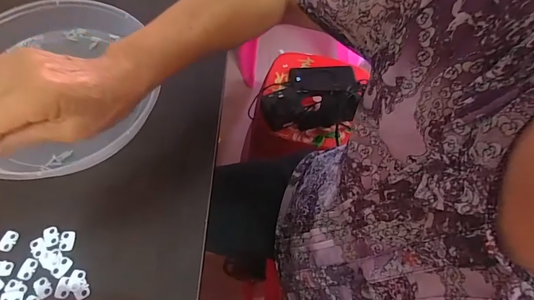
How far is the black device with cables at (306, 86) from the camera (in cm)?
78.4
